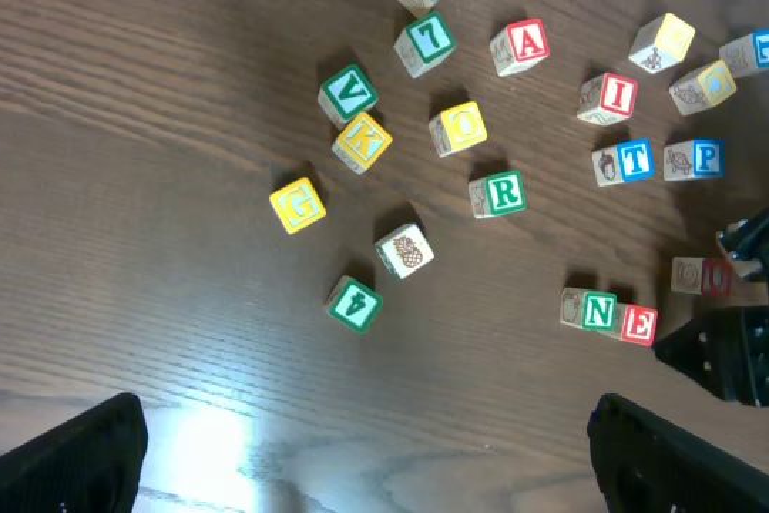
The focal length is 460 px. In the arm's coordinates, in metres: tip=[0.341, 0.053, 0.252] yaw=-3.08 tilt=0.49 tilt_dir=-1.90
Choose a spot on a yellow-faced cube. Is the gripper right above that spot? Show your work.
Yellow-faced cube: at (295, 200)
Spot straight below the gripper: (292, 300)
Gap right in the image ≈ -0.001 m
Gap up in the image ≈ 0.071 m
Image right, in the arm's axes = (cos(yaw), sin(yaw)) = (cos(-3.08), sin(-3.08)) = (-0.998, -0.062)
Image up, in the arm's axes = (-sin(yaw), cos(yaw)) = (0.062, -0.998)
Move = gap right × image right + gap up × image up = -0.001 × (-0.998, -0.062) + 0.071 × (0.062, -0.998) = (0.005, -0.071) m
Target = tip + move = (0.341, 0.053) + (0.005, -0.071) = (0.346, -0.018) m
Length of the move = √(0.005² + (-0.071)²) = 0.071 m
Lined up (within 0.02 m)? 0.071 ≥ 0.02, so no
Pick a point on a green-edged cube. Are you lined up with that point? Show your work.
Green-edged cube: at (352, 304)
Spot straight below the gripper: (292, 300)
Gap right in the image ≈ 0.040 m
Gap up in the image ≈ 0.000 m
Image right, in the arm's axes = (cos(yaw), sin(yaw)) = (cos(-3.08), sin(-3.08)) = (-0.998, -0.062)
Image up, in the arm's axes = (-sin(yaw), cos(yaw)) = (0.062, -0.998)
Move = gap right × image right + gap up × image up = 0.040 × (-0.998, -0.062) + 0.000 × (0.062, -0.998) = (-0.040, -0.002) m
Target = tip + move = (0.341, 0.053) + (-0.040, -0.002) = (0.301, 0.051) m
Length of the move = √((-0.040)² + (-0.002)²) = 0.040 m
Lined up (within 0.02 m)? 0.040 ≥ 0.02, so no
